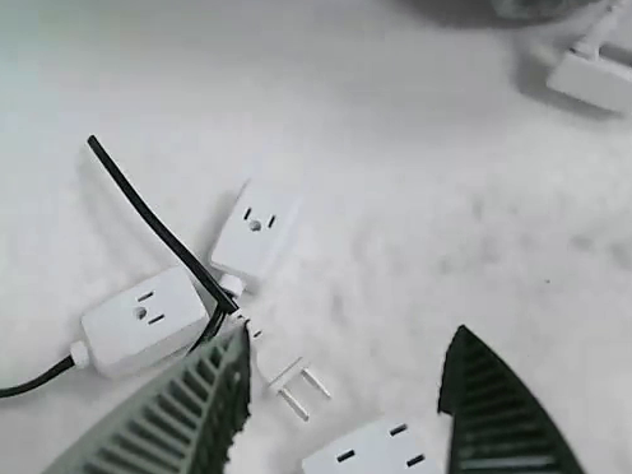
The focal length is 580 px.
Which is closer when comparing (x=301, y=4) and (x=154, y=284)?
(x=154, y=284)

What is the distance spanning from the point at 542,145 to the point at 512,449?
0.707ft

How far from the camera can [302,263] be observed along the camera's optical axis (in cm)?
25.3

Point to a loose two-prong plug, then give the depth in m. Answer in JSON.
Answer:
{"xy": [296, 386], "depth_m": 0.230}

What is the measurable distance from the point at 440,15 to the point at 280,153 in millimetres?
117

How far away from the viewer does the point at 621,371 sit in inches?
9.41

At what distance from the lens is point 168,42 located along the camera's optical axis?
11.73 inches

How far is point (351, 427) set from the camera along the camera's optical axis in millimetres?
224

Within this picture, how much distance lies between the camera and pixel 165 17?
303mm

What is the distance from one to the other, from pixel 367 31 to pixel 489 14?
0.218 ft

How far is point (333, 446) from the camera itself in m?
0.211

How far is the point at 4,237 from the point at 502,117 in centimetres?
24.0

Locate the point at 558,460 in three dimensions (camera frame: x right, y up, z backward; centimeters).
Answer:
(3.6, -3.4, -9.1)

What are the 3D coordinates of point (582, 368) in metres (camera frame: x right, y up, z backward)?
(0.105, -0.052, -0.239)

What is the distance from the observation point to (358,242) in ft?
0.850

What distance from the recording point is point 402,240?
261 millimetres
